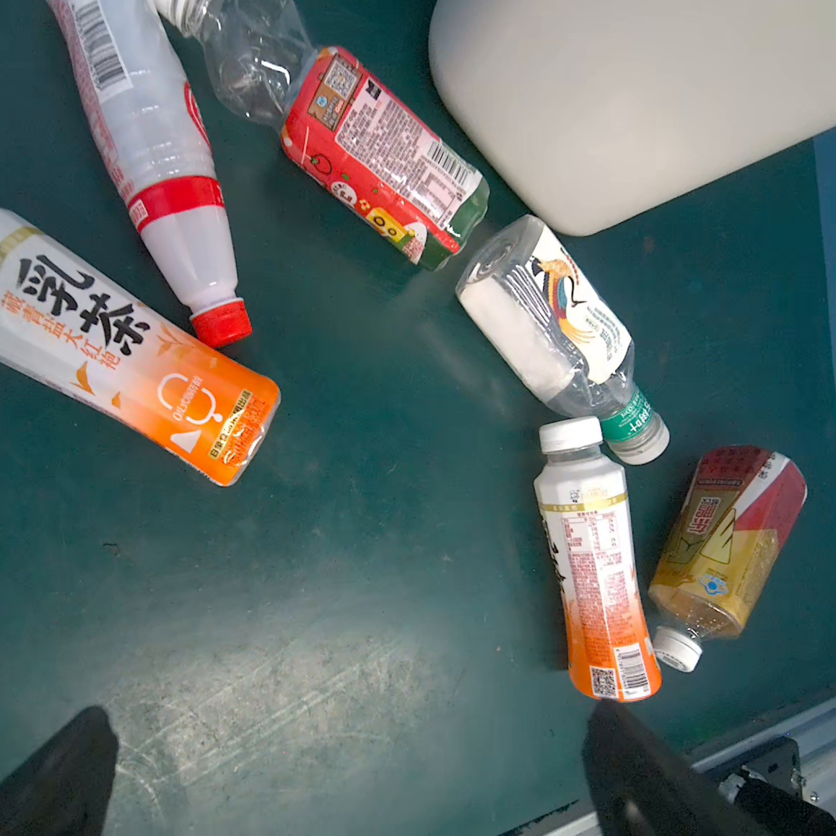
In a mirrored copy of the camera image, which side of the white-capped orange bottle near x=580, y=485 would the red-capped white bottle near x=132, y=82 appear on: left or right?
Right.
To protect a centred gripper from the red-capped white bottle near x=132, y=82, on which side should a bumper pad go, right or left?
Left.
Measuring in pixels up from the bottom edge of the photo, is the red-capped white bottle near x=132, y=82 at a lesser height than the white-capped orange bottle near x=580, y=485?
No.
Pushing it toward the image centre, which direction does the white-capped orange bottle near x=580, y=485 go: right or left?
Left.
